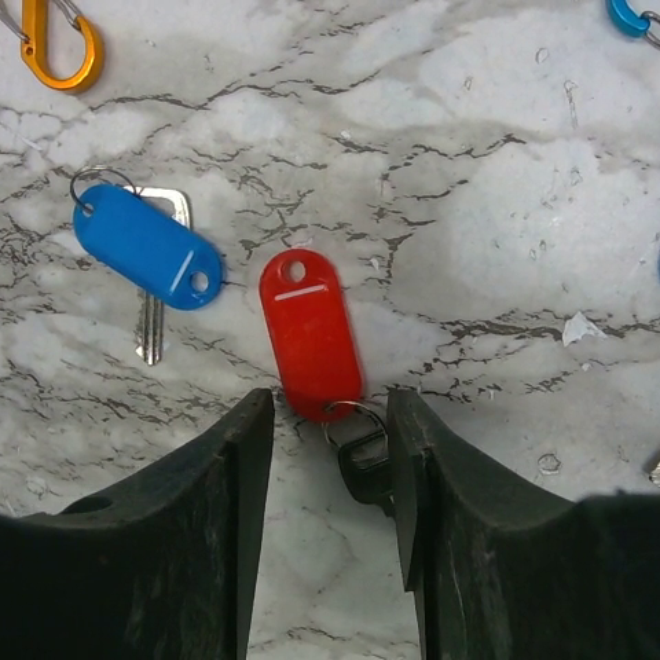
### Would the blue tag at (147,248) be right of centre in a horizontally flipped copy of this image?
yes

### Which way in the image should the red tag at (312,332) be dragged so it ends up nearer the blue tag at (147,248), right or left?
left

